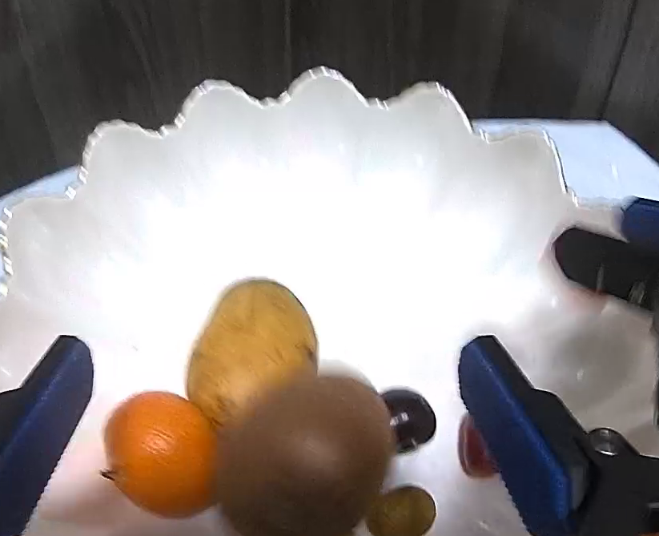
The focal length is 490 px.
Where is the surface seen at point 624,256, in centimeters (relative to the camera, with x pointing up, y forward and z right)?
(0.1, 11.8, 8.1)

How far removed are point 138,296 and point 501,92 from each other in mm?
396

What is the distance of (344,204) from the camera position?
0.875 ft

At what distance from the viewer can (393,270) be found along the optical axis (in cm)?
25.6

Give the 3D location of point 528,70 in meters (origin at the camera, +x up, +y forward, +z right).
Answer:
(0.180, 0.417, 0.194)

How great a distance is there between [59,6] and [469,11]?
371 millimetres

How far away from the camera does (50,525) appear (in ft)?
0.402

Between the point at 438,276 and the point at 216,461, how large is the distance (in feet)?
0.495

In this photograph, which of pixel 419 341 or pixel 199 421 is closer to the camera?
pixel 199 421

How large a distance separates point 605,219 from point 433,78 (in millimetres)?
338

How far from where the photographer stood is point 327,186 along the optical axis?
26.5 centimetres

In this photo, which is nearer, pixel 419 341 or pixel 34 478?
pixel 34 478

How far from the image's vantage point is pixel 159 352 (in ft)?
0.696

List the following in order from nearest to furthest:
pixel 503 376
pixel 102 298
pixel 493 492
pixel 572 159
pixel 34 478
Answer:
pixel 34 478 < pixel 503 376 < pixel 493 492 < pixel 102 298 < pixel 572 159

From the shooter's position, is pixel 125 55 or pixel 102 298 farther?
pixel 125 55

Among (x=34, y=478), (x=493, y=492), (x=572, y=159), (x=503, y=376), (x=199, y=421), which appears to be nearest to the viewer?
(x=34, y=478)

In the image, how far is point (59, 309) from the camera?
18.6 cm

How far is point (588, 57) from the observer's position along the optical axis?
1.218ft

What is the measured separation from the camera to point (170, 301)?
0.228 metres

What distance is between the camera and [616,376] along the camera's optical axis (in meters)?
0.178

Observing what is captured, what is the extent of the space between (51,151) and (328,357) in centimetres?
32.7

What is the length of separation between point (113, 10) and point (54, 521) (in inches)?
15.54

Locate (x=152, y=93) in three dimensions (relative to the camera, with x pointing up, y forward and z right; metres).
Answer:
(0.172, 0.445, -0.175)
